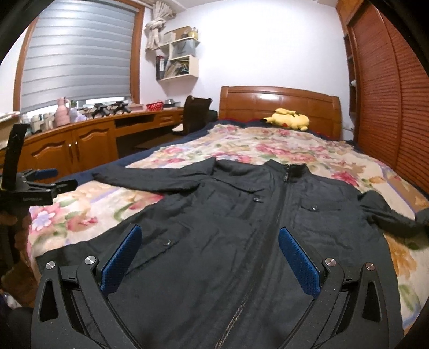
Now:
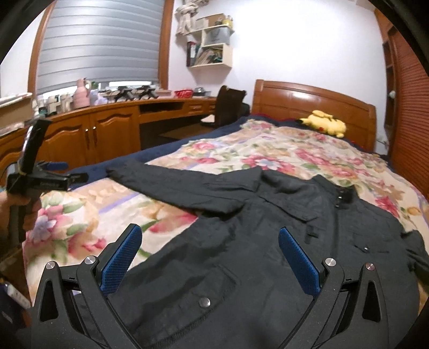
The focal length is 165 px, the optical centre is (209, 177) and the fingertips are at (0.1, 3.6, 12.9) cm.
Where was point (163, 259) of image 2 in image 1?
[137, 218]
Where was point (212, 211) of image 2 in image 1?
[174, 189]
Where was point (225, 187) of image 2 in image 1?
[185, 174]
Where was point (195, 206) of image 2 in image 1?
[162, 188]
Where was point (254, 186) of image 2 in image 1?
[208, 171]
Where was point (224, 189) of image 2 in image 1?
[185, 176]
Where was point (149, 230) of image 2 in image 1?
[129, 208]
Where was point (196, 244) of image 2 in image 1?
[161, 208]
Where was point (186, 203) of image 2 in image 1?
[155, 188]
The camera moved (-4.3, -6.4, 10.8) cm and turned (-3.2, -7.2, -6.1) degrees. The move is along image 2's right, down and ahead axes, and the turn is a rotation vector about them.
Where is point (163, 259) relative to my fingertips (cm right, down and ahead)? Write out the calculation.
Match in image 1: (137, 218)
Lens distortion: too large to triangulate
Depth ≈ 20.3 cm
Right of the camera ≈ -6.5 cm
Down from the camera ≈ 11.3 cm
From the fingertips = (right, down, depth) - fingertips = (-6.5, 11.3, 20.3) - (0.1, 3.6, 12.9) = (-6.6, 7.7, 7.4) cm
Is that point where the fingertips would close? no
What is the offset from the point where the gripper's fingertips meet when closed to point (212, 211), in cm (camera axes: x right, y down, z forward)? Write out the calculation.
Match in image 1: (174, 189)
Lens distortion: small
With the camera's turn undone = (174, 189) rotated by (3.2, 7.2, 6.1) degrees = (195, 177)
Parallax in y = 177 - 211 = -34 px
Pixels from centre = 177 - 177 = 0 px
Depth = (focal length · move down - pixels from centre · move ahead) / parallax = (165 · (-6.4) - 0 · 10.8) / (-34) = (-1056 - 0) / (-34) = -1056 / (-34) = 31.1 cm
Right of the camera = (x - centre x) · depth / focal length = (212 - 209) · 31.1 / 165 = 0.6 cm
Down from the camera = (y - centre y) · depth / focal length = (211 - 177) · 31.1 / 165 = 6.4 cm
From the fingertips = (right, down, depth) - fingertips = (0.6, 6.4, 31.1) - (0.1, 3.6, 12.9) = (0.5, 2.8, 18.2) cm
Is that point where the fingertips would close? no
